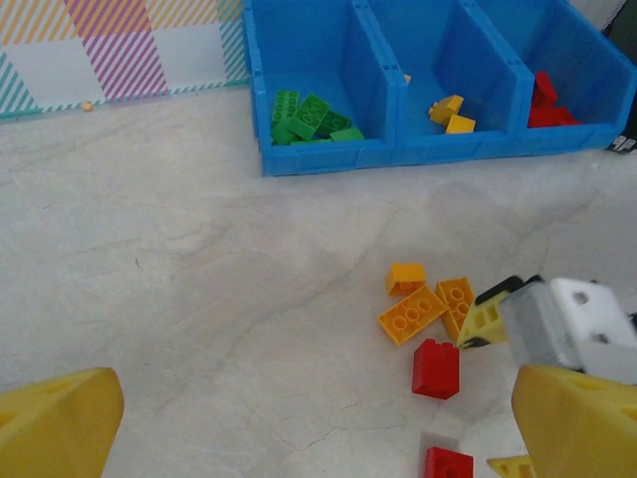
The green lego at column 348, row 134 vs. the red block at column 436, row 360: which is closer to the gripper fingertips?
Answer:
The red block
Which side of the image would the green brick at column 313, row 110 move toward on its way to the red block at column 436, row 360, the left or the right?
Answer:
Right
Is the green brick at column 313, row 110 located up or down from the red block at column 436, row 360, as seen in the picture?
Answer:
Up
